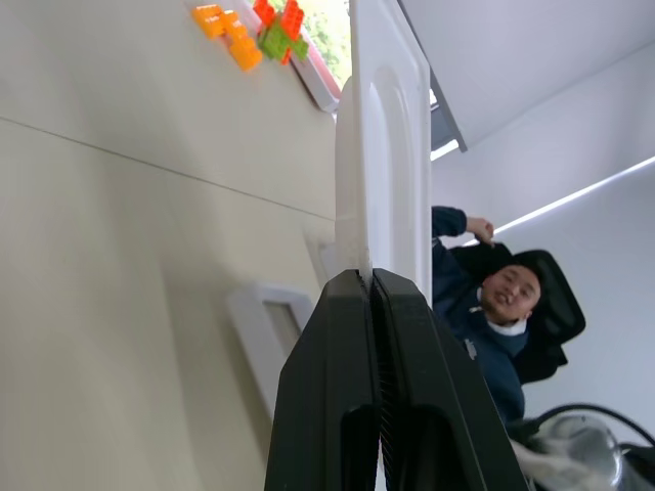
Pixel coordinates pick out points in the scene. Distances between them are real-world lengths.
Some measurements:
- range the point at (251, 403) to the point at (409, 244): 13.7 centimeters
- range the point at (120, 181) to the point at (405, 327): 21.4 centimeters
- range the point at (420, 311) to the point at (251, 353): 20.0 centimeters
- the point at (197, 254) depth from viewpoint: 25.7 centimeters
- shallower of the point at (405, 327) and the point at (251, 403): the point at (405, 327)
